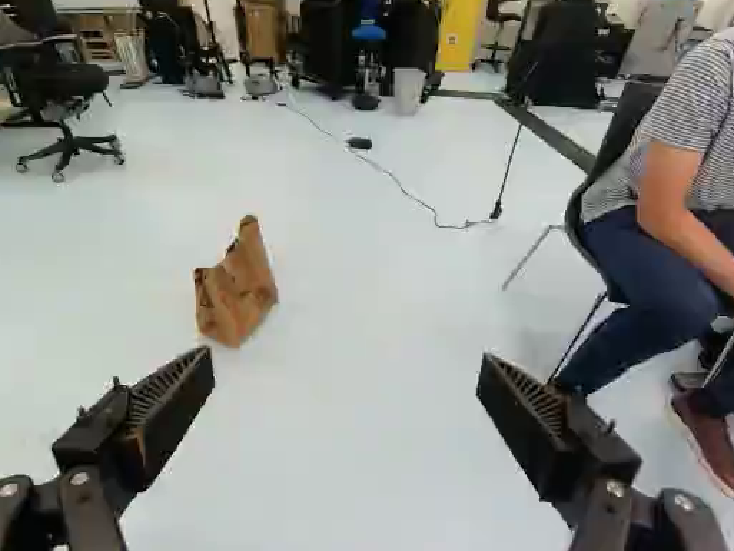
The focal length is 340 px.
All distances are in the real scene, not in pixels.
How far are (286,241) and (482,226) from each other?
3.683ft

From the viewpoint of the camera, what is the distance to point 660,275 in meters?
0.814

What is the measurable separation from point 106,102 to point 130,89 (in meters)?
0.669

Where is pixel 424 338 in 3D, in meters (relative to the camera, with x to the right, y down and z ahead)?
(0.218, 0.245, 1.333)

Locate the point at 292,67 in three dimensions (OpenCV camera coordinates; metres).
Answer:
(-1.009, -2.784, 4.542)

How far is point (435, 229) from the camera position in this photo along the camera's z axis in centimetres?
196.7

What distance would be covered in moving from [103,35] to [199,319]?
7.350 meters

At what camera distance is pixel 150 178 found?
2266mm

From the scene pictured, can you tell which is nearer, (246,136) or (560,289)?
(560,289)

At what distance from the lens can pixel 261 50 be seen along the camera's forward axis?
4.927 m

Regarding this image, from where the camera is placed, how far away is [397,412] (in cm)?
108.6

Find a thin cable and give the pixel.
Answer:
(411, 196)

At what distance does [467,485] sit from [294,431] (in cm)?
51.4

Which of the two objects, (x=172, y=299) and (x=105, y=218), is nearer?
(x=172, y=299)

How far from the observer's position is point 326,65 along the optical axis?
3.961 metres

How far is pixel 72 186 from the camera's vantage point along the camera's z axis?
2.122 meters

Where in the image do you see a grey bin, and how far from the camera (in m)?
[408,90], 3.509 m

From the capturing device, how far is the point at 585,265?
1.758 meters

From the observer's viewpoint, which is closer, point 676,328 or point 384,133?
point 676,328
